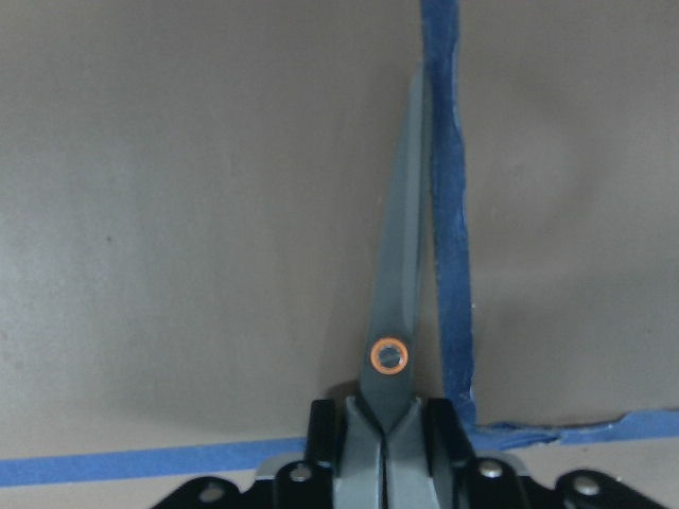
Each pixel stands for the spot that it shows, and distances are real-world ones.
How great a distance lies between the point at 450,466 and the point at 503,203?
0.242 feet

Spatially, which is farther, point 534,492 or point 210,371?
point 210,371

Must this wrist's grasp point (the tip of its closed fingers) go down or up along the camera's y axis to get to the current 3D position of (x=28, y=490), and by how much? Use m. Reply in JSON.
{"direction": "down", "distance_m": 0.021}

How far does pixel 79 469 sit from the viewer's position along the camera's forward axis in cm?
16.1

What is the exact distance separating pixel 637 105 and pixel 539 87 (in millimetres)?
28

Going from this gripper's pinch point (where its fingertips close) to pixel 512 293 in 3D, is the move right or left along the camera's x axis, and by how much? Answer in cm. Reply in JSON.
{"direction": "right", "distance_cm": 3.9}

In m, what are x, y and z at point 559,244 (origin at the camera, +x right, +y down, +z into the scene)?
(0.064, -0.003, 0.145)

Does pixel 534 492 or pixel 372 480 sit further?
pixel 372 480

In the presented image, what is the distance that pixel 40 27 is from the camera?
0.448 feet

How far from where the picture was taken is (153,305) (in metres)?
0.151

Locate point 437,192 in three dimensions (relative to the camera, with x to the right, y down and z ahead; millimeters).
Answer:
(27, -18, 143)

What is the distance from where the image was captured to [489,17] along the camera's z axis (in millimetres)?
134

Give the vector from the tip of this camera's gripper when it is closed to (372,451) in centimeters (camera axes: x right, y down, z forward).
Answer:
(-0.3, 0.0, -1.6)

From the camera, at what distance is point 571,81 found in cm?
13.7

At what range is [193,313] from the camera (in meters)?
0.151

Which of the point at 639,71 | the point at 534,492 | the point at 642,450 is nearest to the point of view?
the point at 534,492

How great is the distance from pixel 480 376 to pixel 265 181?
89 millimetres

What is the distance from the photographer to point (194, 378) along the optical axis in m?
0.155

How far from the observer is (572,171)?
5.57 inches

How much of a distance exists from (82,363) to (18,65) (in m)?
0.090

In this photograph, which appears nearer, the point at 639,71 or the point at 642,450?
the point at 639,71

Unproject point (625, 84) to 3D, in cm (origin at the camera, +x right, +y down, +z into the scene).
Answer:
(7.9, -4.7, 13.7)

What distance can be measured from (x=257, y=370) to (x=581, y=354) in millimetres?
101

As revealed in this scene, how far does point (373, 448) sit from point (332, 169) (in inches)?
3.26

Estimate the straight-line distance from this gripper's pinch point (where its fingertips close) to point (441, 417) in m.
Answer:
0.026

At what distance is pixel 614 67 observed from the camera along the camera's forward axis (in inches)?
5.36

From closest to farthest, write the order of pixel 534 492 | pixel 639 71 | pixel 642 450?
pixel 534 492
pixel 639 71
pixel 642 450
